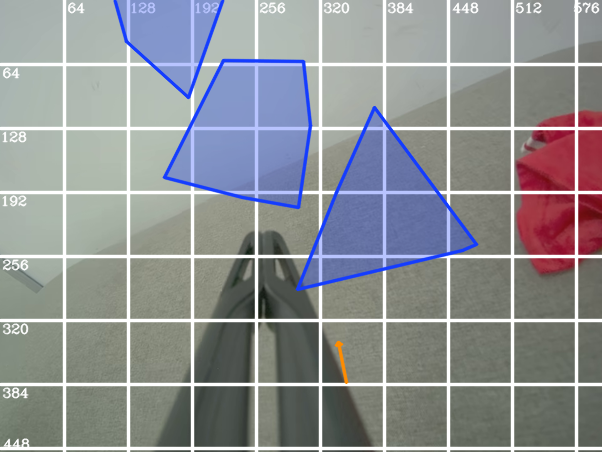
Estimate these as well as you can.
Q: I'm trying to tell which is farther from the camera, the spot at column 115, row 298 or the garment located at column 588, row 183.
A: The spot at column 115, row 298
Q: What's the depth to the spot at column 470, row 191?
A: 27.3 cm
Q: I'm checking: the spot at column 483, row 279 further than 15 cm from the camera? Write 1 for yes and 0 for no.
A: 1
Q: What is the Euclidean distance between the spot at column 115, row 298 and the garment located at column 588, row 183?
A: 48.9 cm
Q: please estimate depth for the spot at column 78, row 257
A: 86.0 cm
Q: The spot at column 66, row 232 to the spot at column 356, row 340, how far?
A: 91.5 cm
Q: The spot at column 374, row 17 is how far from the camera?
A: 50.7 cm
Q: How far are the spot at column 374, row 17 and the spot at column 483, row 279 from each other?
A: 47.6 cm
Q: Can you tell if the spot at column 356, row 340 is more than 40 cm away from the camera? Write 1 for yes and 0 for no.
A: 0
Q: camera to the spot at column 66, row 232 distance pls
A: 79.4 cm
